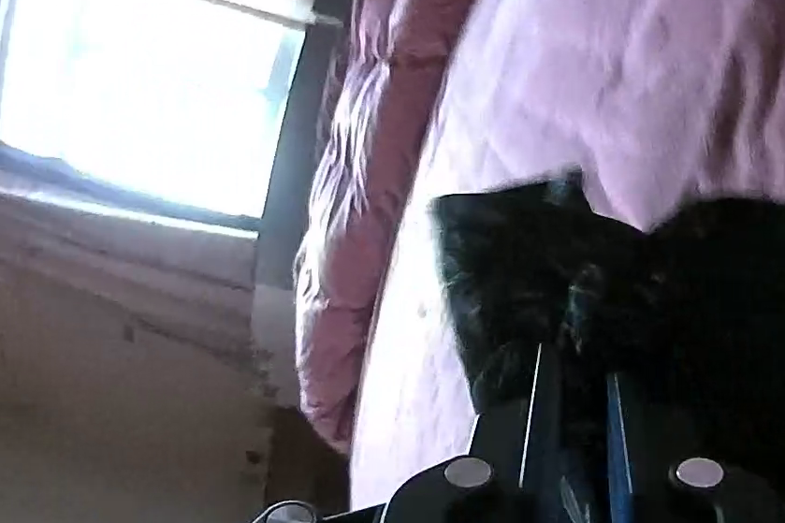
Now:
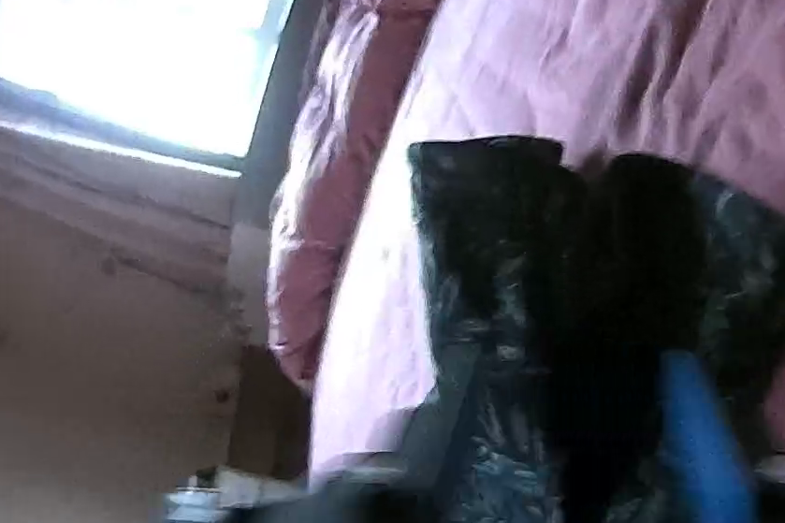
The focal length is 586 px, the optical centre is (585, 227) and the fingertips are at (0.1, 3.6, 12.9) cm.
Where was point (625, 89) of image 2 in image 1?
[712, 123]
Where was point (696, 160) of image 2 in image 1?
out of view
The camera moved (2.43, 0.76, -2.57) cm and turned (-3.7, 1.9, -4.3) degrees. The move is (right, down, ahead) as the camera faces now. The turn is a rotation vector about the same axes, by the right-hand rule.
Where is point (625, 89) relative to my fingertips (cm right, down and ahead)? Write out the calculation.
Match in image 1: (712, 123)
Lens distortion: small
Without the rotation = (712, 123) rotated by (3.7, -1.9, 4.3) degrees = (702, 94)
Shift in x = 702 − 625 = 77 px
Pixels from centre = 702 − 585 = 117 px
Depth = (focal length × move right − pixels from centre × move ahead) ÷ shift = (586 × 2.43 − 117 × (-2.57)) ÷ 77 = (1423.98 − (-300.69)) ÷ 77 = 1724.67 ÷ 77 = 22.4 cm
Right of the camera ≈ 1.6 cm
Down from the camera ≈ -5.4 cm
From the fingertips = (right, down, depth) − fingertips = (1.6, -5.4, 22.4) − (0.1, 3.6, 12.9) = (1.5, -9.0, 9.5) cm
Would closing now pinch that exact spot? no
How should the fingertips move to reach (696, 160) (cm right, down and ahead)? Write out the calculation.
Match in image 1: out of view, so can't triangulate
Depth by eye ≈ 17.0 cm
Right of the camera = (x − centre x) × depth ÷ focal length = (696 − 585) × 17.0 ÷ 586 = 3.2 cm
Down from the camera = (y − centre y) × depth ÷ focal length = (160 − 227) × 17.0 ÷ 586 = -1.9 cm
From the fingertips = (right, down, depth) − fingertips = (3.2, -1.9, 17.0) − (0.1, 3.6, 12.9) = (3.1, -5.5, 4.1) cm
Would closing now pinch that exact spot? no
